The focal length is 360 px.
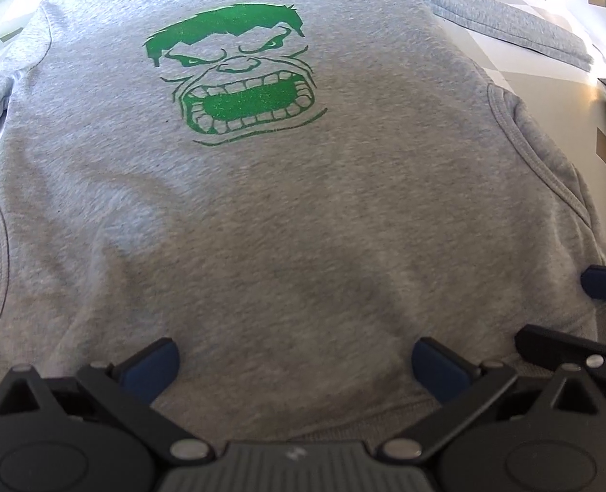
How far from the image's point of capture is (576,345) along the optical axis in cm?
10.4

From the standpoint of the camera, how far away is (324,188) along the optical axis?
0.180 meters

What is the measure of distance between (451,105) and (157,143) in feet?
0.609

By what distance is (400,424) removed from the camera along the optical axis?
0.129m

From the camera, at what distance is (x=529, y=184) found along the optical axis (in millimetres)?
179

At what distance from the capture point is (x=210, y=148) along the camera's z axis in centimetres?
19.1

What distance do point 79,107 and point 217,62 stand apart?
10.7cm

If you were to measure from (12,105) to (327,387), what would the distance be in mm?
309

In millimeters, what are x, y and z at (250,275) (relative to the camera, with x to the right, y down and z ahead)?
(-23, 13, 158)

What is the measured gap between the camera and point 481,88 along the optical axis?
0.699 feet

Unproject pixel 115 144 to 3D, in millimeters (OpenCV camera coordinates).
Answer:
(-114, -63, 193)

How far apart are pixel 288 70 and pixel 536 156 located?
0.173 meters

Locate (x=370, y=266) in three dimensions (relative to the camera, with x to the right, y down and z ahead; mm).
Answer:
(31, 9, 161)

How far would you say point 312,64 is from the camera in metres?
0.231

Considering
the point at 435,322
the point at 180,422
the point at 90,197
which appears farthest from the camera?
the point at 90,197

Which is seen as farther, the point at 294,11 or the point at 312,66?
the point at 294,11

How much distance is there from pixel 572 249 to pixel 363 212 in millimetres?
121

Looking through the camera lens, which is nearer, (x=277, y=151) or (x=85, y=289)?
(x=85, y=289)

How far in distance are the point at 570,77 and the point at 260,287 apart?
0.366 meters

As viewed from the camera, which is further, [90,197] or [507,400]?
[90,197]

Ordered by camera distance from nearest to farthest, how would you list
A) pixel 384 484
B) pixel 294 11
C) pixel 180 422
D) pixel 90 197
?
pixel 384 484, pixel 180 422, pixel 90 197, pixel 294 11

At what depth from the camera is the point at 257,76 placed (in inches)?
8.78

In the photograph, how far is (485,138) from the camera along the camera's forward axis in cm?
19.7
